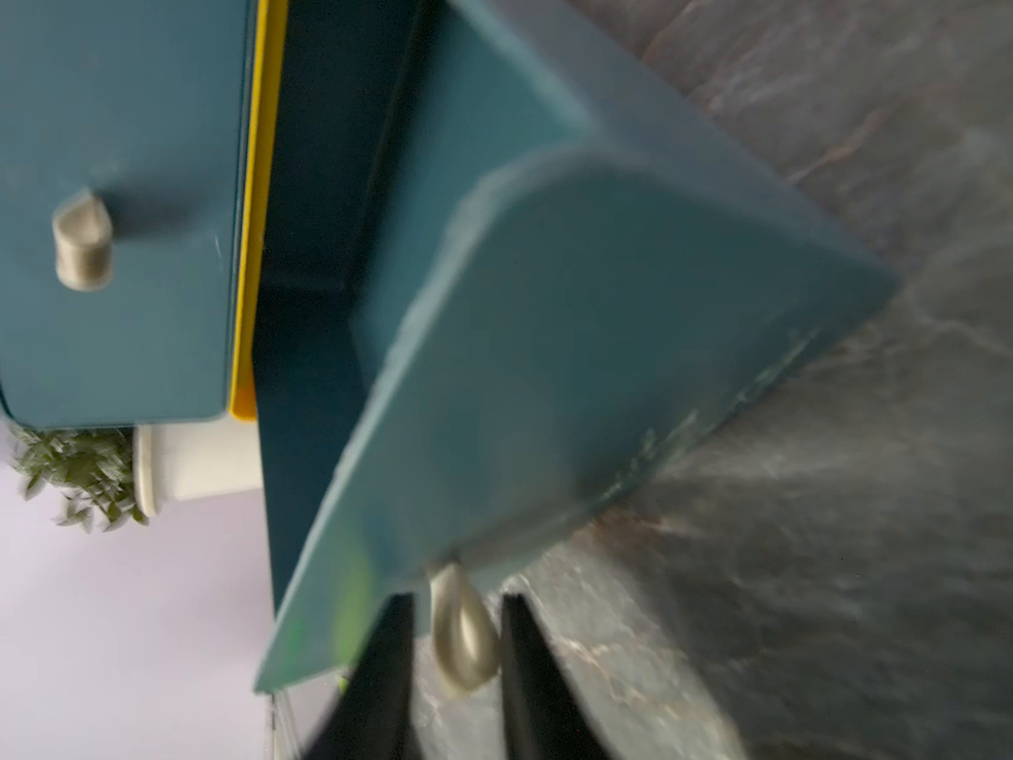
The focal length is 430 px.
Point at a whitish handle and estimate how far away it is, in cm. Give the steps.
Position in the image: (82, 218)
Opposite edges: (79, 193), (87, 290)
Apparent size = √((87 - 79)² + (290 - 193)²) = 97 px
Real size ≈ 2.5 cm
Distance from the camera = focal length × real size / apparent size = 430 × 2.5 / 97 = 11.1 cm
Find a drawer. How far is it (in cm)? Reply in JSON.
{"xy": [39, 103], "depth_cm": 10.0}
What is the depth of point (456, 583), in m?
0.092
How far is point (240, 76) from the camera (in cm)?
10.9
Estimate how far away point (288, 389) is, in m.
0.212
